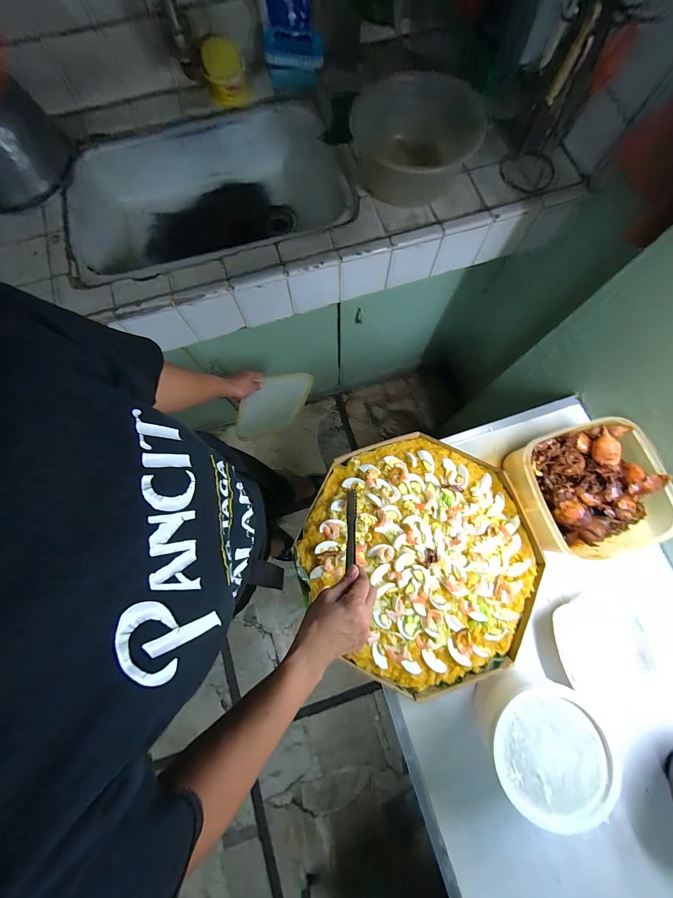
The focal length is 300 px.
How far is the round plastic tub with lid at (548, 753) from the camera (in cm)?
45.9
